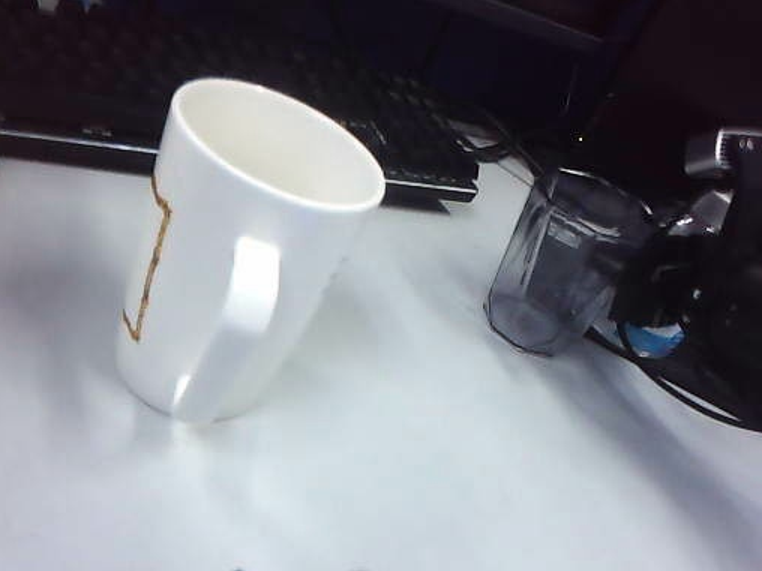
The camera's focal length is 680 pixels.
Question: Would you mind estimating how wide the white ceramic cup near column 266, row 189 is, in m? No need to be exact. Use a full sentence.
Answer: From the image, the width of the white ceramic cup near column 266, row 189 is estimated at 0.07 metres.

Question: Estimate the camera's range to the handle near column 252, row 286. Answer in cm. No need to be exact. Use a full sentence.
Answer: Relative to the camera, the handle near column 252, row 286 sits at a depth of 22 centimetres.

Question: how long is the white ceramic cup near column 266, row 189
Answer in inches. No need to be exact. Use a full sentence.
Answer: The overall length of the white ceramic cup near column 266, row 189 works out to 5 inches.

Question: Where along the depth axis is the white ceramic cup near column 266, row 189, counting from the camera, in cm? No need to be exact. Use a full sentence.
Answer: The white ceramic cup near column 266, row 189 has a depth from the camera of 22 centimetres.

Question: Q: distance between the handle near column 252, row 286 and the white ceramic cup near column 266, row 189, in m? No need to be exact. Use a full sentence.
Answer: The segment joining the handle near column 252, row 286 and the white ceramic cup near column 266, row 189 has a length of 0.03 metres.

